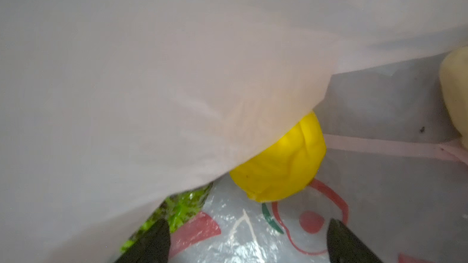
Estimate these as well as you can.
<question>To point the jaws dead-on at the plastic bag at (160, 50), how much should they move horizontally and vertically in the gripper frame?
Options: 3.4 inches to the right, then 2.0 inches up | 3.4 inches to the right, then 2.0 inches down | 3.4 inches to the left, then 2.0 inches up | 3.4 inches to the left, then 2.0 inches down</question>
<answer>3.4 inches to the left, then 2.0 inches up</answer>
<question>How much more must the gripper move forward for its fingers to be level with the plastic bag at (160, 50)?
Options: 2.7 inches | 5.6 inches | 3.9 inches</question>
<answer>5.6 inches</answer>
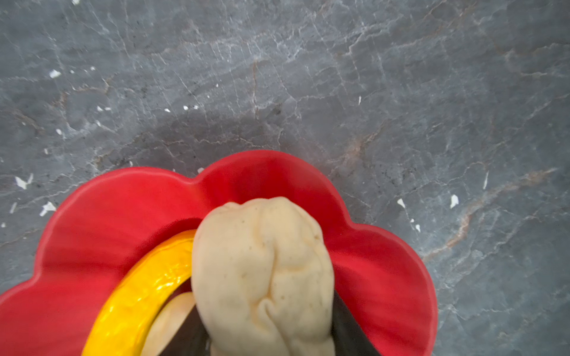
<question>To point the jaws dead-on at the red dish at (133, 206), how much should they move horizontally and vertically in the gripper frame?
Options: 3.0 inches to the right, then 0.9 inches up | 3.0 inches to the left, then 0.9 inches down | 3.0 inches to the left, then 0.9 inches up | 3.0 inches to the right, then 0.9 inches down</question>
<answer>3.0 inches to the left, then 0.9 inches up</answer>
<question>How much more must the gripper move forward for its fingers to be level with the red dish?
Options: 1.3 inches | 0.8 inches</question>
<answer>1.3 inches</answer>
